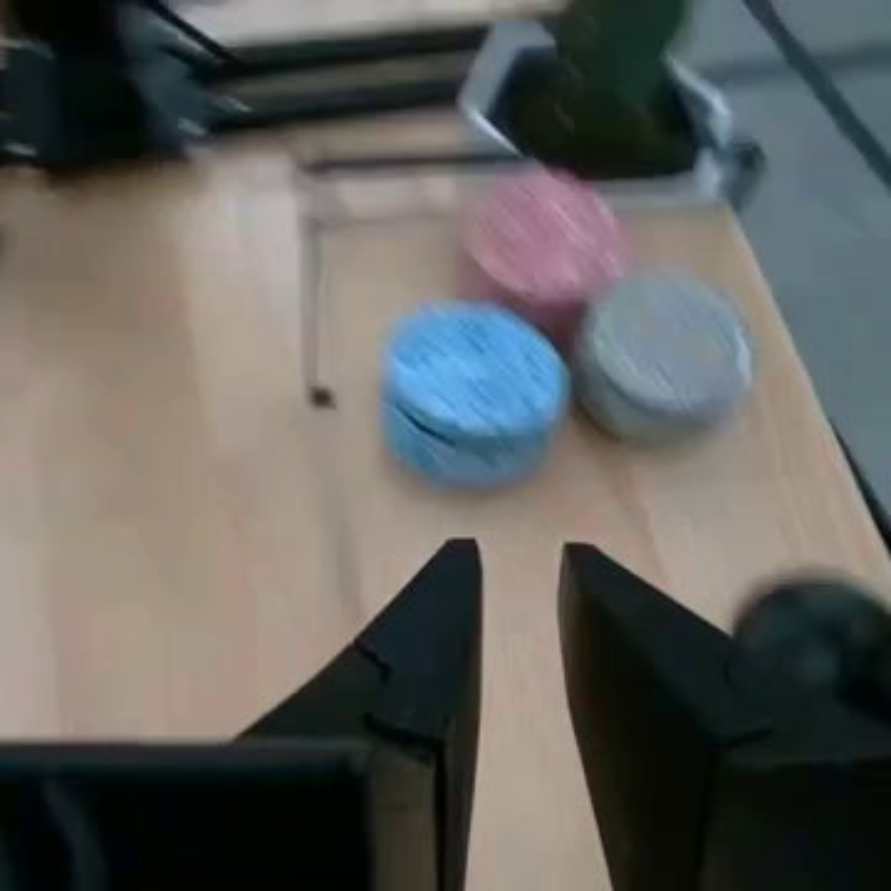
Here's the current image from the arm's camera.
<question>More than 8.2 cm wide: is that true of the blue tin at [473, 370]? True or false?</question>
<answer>False</answer>
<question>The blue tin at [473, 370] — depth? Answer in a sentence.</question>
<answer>It's roughly 26.4 cm from the lens.</answer>
